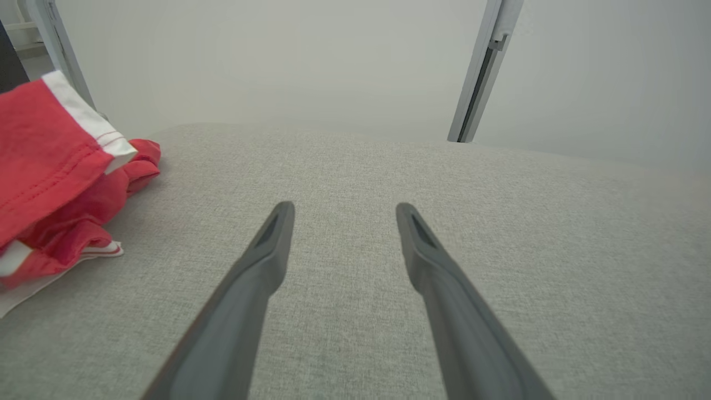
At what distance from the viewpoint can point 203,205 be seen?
0.853ft

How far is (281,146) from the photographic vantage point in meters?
0.376

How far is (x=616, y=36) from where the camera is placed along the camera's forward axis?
568 mm

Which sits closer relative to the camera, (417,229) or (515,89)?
(417,229)

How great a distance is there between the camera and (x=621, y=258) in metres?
0.232

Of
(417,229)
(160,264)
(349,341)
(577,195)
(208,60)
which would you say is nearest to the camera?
(417,229)

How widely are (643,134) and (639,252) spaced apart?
2.301ft

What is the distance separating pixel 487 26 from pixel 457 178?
457mm

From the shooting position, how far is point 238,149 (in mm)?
365

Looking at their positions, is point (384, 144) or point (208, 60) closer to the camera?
point (384, 144)

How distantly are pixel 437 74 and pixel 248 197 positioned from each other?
560 mm

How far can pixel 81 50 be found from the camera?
2.098 feet

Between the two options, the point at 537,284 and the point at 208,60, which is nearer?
the point at 537,284

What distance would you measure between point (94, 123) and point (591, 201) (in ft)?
1.485

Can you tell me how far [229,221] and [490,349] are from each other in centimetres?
23.4

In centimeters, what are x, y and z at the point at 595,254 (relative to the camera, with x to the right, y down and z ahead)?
(21.5, 5.6, 23.4)

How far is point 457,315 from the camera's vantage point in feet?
0.203

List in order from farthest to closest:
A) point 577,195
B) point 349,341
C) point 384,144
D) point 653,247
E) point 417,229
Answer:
point 384,144, point 577,195, point 653,247, point 349,341, point 417,229

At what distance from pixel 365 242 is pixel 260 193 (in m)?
0.123

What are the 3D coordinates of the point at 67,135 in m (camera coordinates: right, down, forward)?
(-0.166, -0.033, 0.149)

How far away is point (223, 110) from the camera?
28.56 inches

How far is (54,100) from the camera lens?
0.147m

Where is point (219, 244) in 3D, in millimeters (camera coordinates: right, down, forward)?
(-111, 43, 221)
